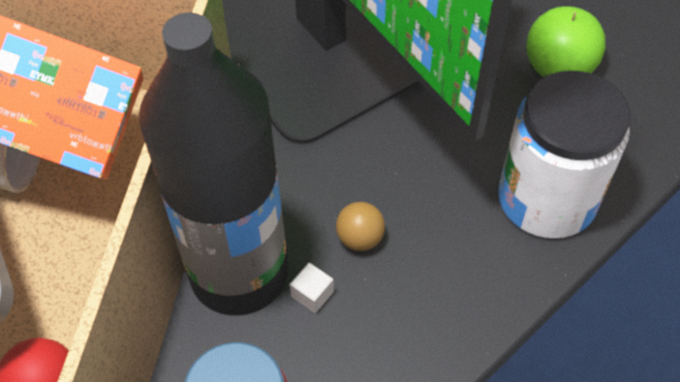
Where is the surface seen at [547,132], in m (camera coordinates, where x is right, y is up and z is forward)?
(0.162, 0.046, 0.727)

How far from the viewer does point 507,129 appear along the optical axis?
2.937 feet

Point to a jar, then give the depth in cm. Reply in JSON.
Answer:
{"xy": [563, 153], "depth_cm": 72.4}

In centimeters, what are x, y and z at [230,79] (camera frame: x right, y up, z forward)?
(-6.9, 7.0, 58.2)

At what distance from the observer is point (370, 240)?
31.39 inches

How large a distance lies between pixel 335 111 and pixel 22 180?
30.3 centimetres

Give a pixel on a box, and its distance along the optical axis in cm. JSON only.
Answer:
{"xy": [29, 89], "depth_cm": 73.9}

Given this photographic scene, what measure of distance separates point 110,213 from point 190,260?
15.2 cm

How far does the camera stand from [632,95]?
36.06 inches

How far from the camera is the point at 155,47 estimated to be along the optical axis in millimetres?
861

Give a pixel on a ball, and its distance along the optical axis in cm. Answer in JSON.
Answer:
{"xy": [360, 226], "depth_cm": 79.2}

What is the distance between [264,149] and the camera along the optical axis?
0.627 meters

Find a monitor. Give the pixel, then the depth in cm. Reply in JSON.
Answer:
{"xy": [404, 7], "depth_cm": 72.1}

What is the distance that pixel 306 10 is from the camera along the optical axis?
3.038 feet

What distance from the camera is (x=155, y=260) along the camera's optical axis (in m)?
0.723

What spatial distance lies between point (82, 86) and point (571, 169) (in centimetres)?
39.8

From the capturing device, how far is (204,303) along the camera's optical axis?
79.0 centimetres
